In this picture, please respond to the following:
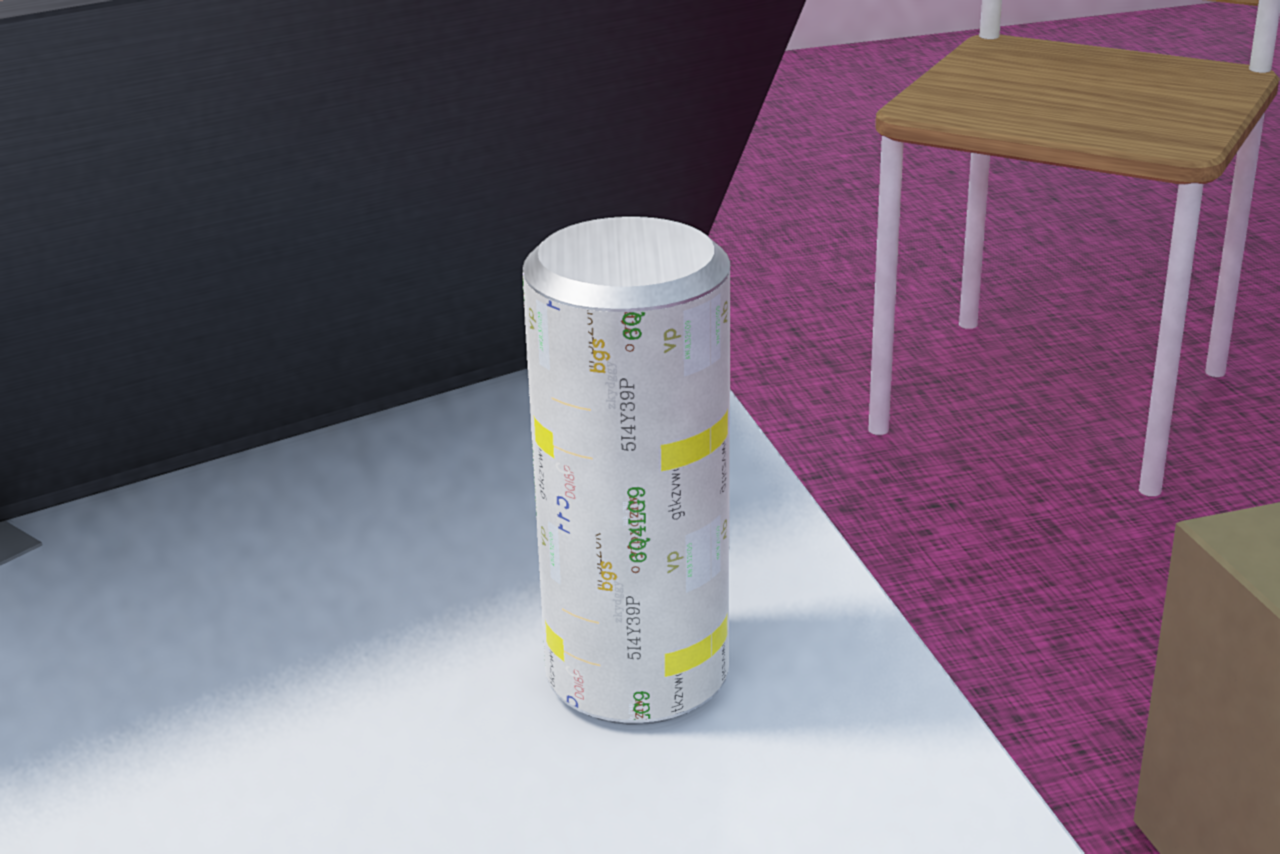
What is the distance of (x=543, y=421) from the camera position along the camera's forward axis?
18.37 inches

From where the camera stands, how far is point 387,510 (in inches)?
23.95

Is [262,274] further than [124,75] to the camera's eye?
Yes

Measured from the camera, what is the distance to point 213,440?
0.631 metres

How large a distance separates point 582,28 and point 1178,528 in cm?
121.2

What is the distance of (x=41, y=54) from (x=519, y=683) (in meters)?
0.215

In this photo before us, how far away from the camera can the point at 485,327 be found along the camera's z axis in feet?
2.163

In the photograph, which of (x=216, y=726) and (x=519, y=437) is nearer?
(x=216, y=726)

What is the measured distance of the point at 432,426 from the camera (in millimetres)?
660

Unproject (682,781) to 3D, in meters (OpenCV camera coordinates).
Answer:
(0.011, 0.095, 0.482)

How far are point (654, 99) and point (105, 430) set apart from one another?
21.1 centimetres

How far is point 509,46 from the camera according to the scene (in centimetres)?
53.7

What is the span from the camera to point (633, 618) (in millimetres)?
481

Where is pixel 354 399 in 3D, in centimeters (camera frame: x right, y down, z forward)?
(-10.4, -1.0, 65.5)

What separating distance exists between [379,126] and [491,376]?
16.7cm

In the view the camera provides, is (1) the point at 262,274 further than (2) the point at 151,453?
No

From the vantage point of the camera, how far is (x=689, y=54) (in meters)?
0.585

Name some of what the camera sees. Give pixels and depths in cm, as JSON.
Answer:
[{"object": "laptop", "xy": [320, 203], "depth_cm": 55.3}]
